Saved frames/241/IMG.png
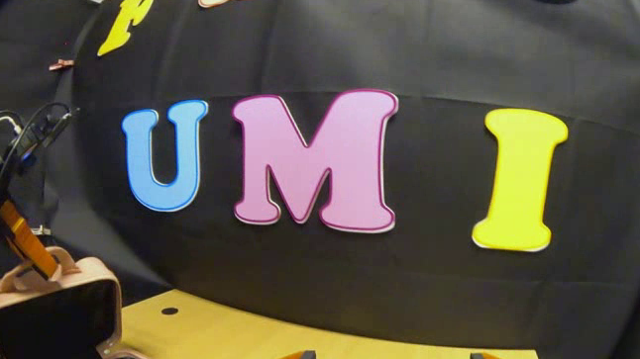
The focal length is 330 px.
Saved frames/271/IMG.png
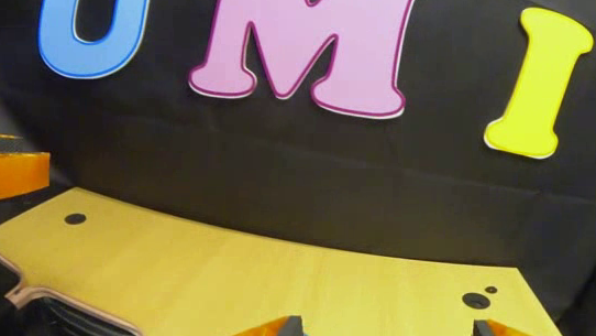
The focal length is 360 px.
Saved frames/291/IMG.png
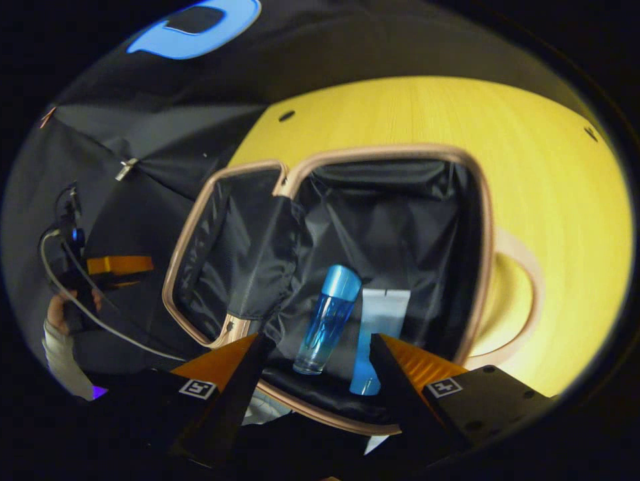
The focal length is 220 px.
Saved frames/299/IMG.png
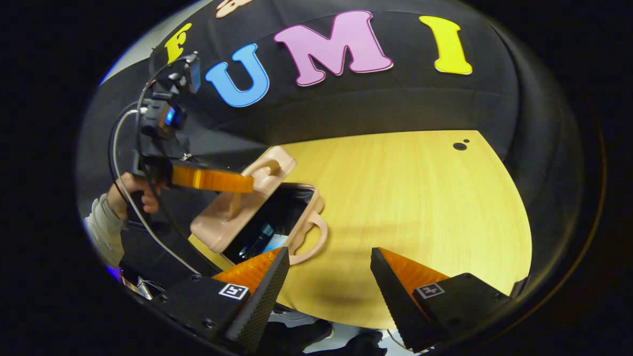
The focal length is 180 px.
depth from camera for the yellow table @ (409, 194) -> I'd say 41.7 centimetres.
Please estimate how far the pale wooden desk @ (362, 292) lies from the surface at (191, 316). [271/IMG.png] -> It comes to 29.6 centimetres.
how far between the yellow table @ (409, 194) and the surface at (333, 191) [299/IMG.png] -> Close to 23.8 centimetres.
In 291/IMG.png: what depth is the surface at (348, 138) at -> Around 38.4 centimetres.
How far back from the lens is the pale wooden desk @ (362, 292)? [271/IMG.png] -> 57.8 centimetres or so.
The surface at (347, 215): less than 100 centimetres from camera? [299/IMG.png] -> yes
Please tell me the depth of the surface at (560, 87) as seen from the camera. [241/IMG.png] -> Around 46.8 centimetres.
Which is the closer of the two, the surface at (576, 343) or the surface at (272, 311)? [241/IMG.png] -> Closer: the surface at (576, 343)
